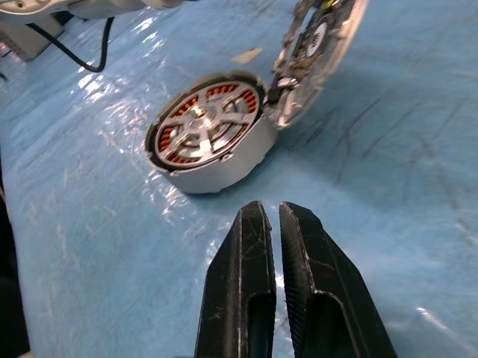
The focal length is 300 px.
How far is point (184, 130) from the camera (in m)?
0.203
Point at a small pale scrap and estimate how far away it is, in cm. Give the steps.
Pixel: (249, 55)
Opposite edges: (235, 62), (262, 49)
Span in pixels = sqrt((262 - 235)**2 + (62 - 49)**2) = 30 px
True span ~ 2.8 cm
Distance = focal length * true span / span in pixels = 300 * 2.8 / 30 = 28.0 cm
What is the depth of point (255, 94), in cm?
18.9
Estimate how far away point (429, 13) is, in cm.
20.9
